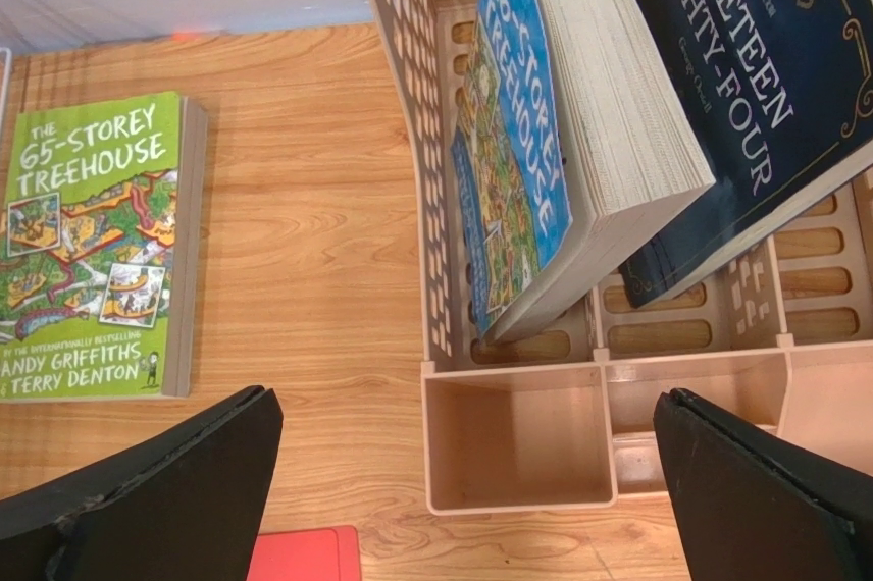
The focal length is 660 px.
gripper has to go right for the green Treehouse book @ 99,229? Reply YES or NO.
NO.
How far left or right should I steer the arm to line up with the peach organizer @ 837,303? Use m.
Right 0.208 m.
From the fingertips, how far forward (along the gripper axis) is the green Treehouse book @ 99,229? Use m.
0.229 m.
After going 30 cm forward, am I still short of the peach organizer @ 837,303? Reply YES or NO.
NO.
